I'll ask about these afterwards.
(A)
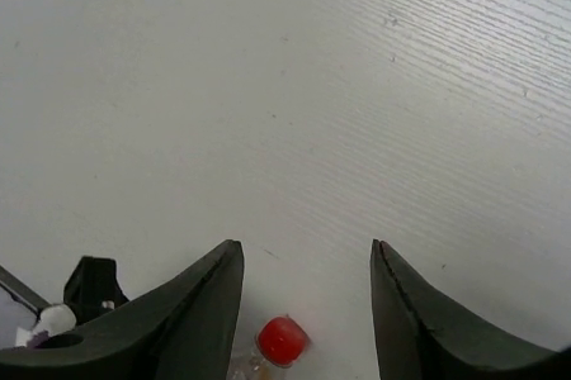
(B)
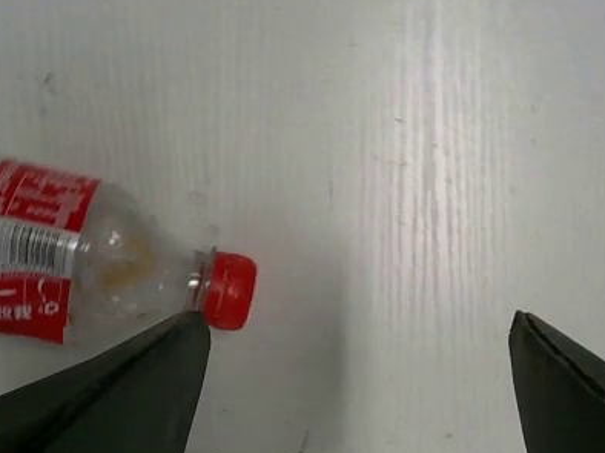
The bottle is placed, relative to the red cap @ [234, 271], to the left in this shot.
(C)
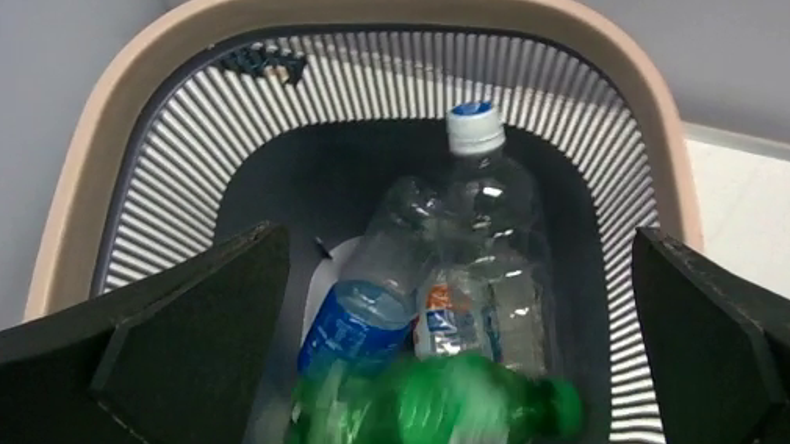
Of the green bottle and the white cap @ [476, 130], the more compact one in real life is the white cap.
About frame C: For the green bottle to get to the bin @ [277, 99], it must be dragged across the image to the left.
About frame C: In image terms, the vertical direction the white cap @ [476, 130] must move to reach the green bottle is down.
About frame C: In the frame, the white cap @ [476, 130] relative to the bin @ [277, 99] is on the right.
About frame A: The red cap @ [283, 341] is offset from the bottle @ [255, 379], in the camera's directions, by 1 inch right, 1 inch up and 0 inches back.
